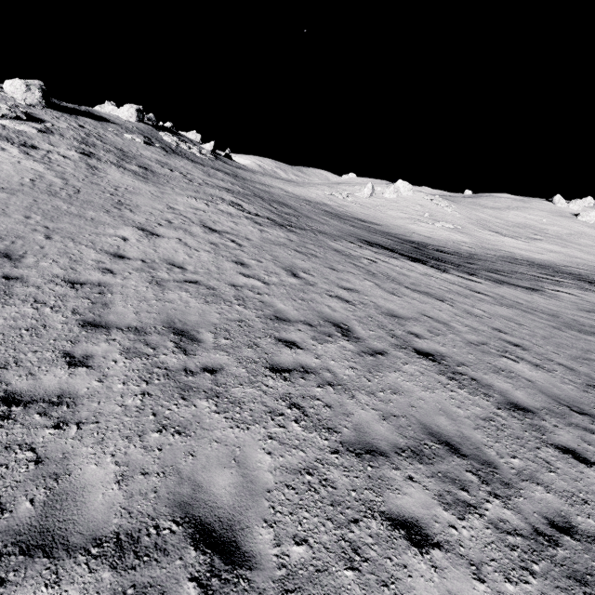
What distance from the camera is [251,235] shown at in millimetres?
15188

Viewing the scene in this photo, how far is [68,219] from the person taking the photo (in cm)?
1148

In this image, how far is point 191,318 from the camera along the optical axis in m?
7.17

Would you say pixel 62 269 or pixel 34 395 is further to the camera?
pixel 62 269

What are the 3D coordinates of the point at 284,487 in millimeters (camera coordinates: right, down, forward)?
(-165, 2493, 3900)

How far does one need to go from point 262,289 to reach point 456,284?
1144 cm

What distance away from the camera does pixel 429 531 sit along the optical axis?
3.75 m

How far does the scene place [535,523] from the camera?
411 centimetres

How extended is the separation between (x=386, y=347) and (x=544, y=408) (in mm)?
3602

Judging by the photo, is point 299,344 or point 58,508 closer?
point 58,508

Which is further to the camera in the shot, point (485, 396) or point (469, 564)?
point (485, 396)

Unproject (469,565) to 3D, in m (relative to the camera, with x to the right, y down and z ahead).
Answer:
(2.02, 3.14, 3.48)

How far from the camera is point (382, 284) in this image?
41.8ft

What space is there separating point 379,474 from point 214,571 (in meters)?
2.45

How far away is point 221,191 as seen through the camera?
83.0 ft

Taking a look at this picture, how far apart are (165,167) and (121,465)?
28685mm

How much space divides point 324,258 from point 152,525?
484 inches

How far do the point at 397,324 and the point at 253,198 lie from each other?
69.3 ft

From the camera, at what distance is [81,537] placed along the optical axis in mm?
3035

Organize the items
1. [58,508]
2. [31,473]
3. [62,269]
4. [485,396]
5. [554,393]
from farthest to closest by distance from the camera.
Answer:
1. [62,269]
2. [554,393]
3. [485,396]
4. [31,473]
5. [58,508]

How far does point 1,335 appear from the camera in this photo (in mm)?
5426

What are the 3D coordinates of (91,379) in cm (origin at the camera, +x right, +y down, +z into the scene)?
(-340, 136, 491)

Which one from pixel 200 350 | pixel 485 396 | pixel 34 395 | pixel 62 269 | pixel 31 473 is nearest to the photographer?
pixel 31 473
